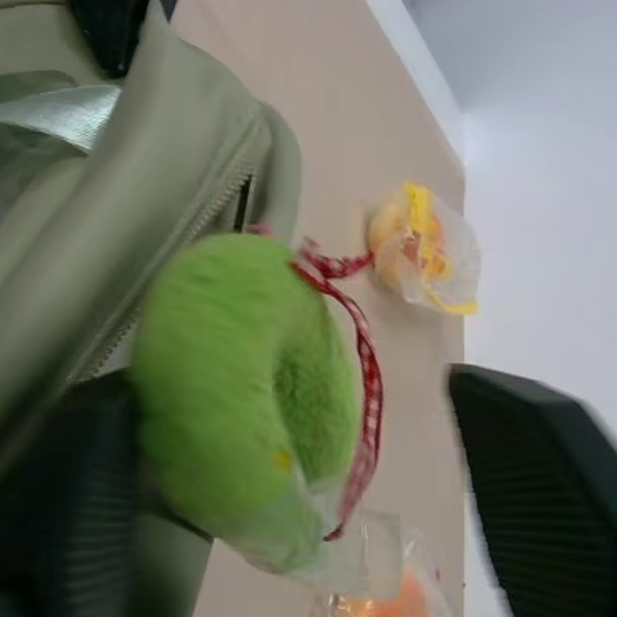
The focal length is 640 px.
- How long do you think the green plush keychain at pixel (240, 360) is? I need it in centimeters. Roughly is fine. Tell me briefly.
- Judging from the image, the green plush keychain at pixel (240, 360) is about 5 centimetres long.
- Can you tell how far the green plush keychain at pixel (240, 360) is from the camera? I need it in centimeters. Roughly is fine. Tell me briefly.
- The z-distance from the camera to the green plush keychain at pixel (240, 360) is 9 centimetres.
